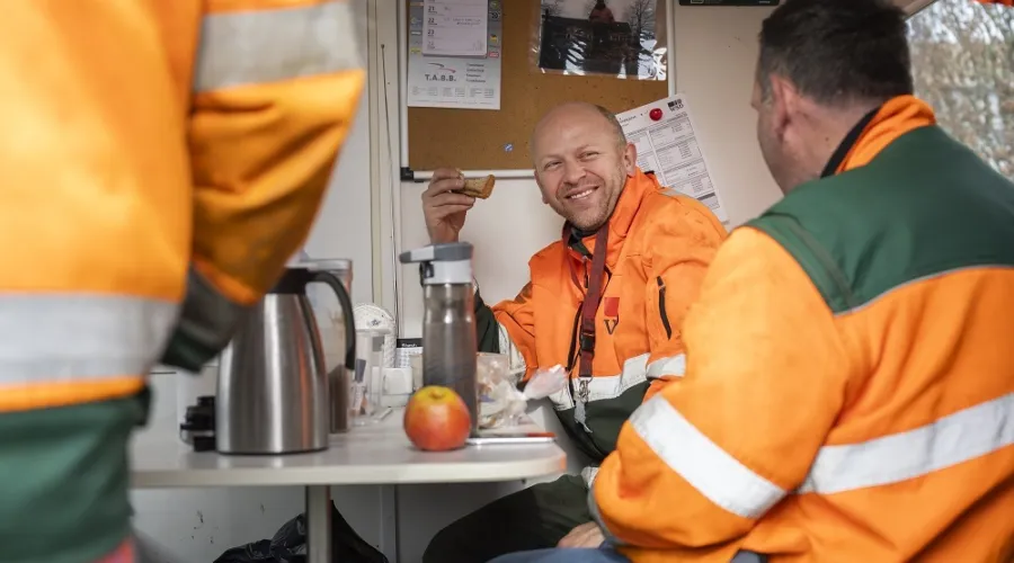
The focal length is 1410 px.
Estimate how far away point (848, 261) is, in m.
1.541
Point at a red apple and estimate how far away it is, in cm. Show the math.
Position in the image: (437, 419)
Edge pixels: (409, 400), (465, 439)
Span in the image = √((465 - 409)² + (439 - 400)²) = 68 px
Real span ≈ 8.1 cm
Depth = focal length · real span / span in the image = 1410 · 8.1 / 68 = 168.0 cm
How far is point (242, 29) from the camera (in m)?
1.118
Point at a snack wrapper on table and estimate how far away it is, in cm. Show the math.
Position in the image: (507, 392)
Edge pixels: (479, 396), (566, 377)
Span in the image = √((566 - 479)² + (396 - 377)²) = 89 px
Real span ≈ 12.0 cm
Depth = focal length · real span / span in the image = 1410 · 12.0 / 89 = 190.1 cm
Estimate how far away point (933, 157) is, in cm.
164.4
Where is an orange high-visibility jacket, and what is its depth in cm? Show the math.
Position in the image: (623, 312)
Edge pixels: (558, 413), (679, 195)
Span in the image = √((679 - 558)² + (413 - 195)²) = 249 px
Real span ≈ 44.9 cm
Depth = focal length · real span / span in the image = 1410 · 44.9 / 249 = 254.3 cm
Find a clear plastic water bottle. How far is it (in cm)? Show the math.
Position in the image: (447, 319)
Edge pixels: (438, 244), (472, 431)
Span in the image = √((472 - 438)² + (431 - 244)²) = 190 px
Real span ≈ 24.1 cm
Depth = focal length · real span / span in the image = 1410 · 24.1 / 190 = 178.8 cm
